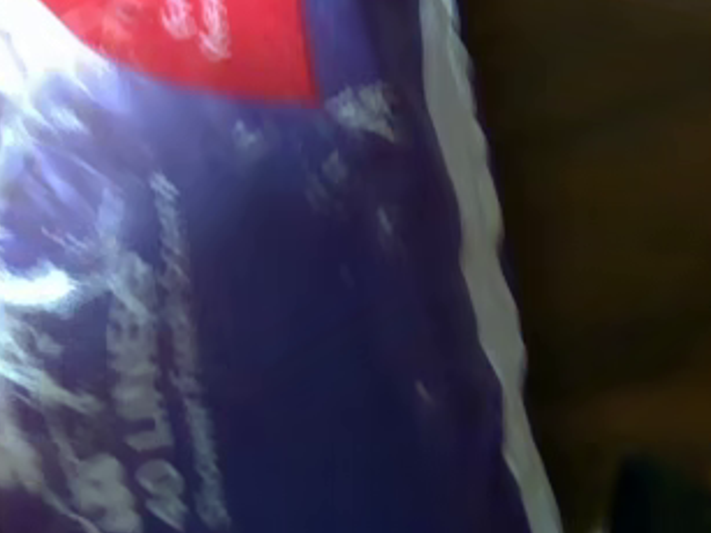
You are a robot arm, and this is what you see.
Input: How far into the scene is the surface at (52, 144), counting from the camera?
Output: About 3.2 inches.
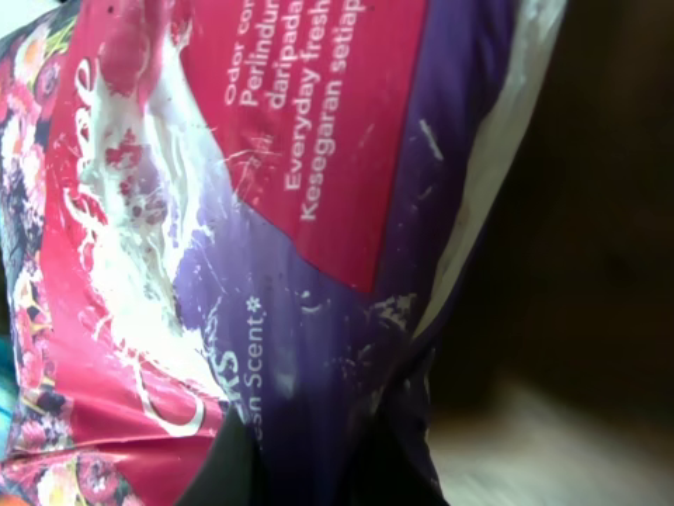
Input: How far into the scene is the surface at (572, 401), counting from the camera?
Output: About 4.3 inches.
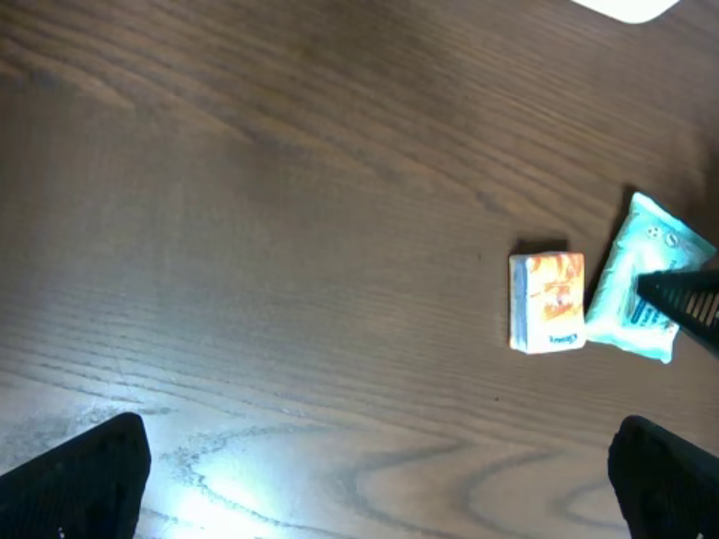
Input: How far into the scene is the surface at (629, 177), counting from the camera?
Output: About 16.2 inches.
